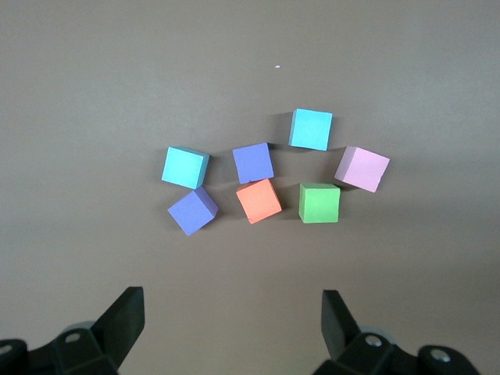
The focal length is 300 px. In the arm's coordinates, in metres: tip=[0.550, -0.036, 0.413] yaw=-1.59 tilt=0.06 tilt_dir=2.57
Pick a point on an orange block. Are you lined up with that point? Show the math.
Orange block: at (258, 197)
Spot straight below the gripper: (252, 198)
Offset right in the picture ≈ 0.009 m
Offset up in the picture ≈ 0.002 m
Picture right, in the arm's axes = (cos(yaw), sin(yaw)) = (cos(-1.59), sin(-1.59)) = (-0.019, -1.000)
Picture up, in the arm's axes = (-sin(yaw), cos(yaw)) = (1.000, -0.019)
Move = offset right × picture right + offset up × picture up = 0.009 × (-0.019, -1.000) + 0.002 × (1.000, -0.019) = (0.002, -0.009) m
Target = tip + move = (0.550, -0.036) + (0.002, -0.009) = (0.552, -0.045) m
Length of the move = √(0.002² + (-0.009)²) = 0.009 m
Lined up (within 0.02 m)? 0.009 < 0.02, so yes
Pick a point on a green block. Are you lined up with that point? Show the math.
Green block: at (320, 198)
Spot straight below the gripper: (252, 198)
Offset right in the picture ≈ 0.116 m
Offset up in the picture ≈ -0.003 m
Picture right, in the arm's axes = (cos(yaw), sin(yaw)) = (cos(-1.59), sin(-1.59)) = (-0.019, -1.000)
Picture up, in the arm's axes = (-sin(yaw), cos(yaw)) = (1.000, -0.019)
Move = offset right × picture right + offset up × picture up = 0.116 × (-0.019, -1.000) + (-0.003) × (1.000, -0.019) = (-0.005, -0.116) m
Target = tip + move = (0.550, -0.036) + (-0.005, -0.116) = (0.545, -0.152) m
Length of the move = √((-0.005)² + (-0.116)²) = 0.116 m
Lined up (within 0.02 m)? 0.116 ≥ 0.02, so no
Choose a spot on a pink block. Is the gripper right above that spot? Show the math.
Pink block: at (362, 168)
Spot straight below the gripper: (252, 198)
Offset right in the picture ≈ 0.185 m
Offset up in the picture ≈ 0.049 m
Picture right, in the arm's axes = (cos(yaw), sin(yaw)) = (cos(-1.59), sin(-1.59)) = (-0.019, -1.000)
Picture up, in the arm's axes = (-sin(yaw), cos(yaw)) = (1.000, -0.019)
Move = offset right × picture right + offset up × picture up = 0.185 × (-0.019, -1.000) + 0.049 × (1.000, -0.019) = (0.045, -0.186) m
Target = tip + move = (0.550, -0.036) + (0.045, -0.186) = (0.595, -0.222) m
Length of the move = √(0.045² + (-0.186)²) = 0.191 m
Lined up (within 0.02 m)? 0.191 ≥ 0.02, so no
